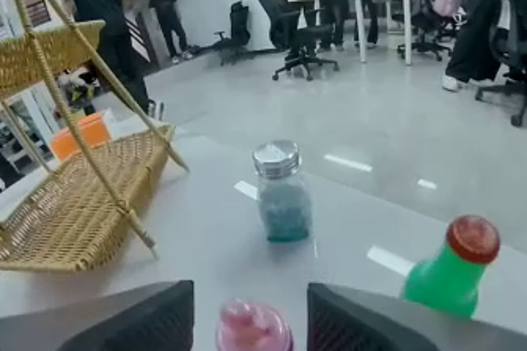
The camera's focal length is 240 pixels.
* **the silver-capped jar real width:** 0.034m
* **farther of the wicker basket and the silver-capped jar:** The wicker basket
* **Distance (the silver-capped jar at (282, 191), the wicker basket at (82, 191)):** 0.311m
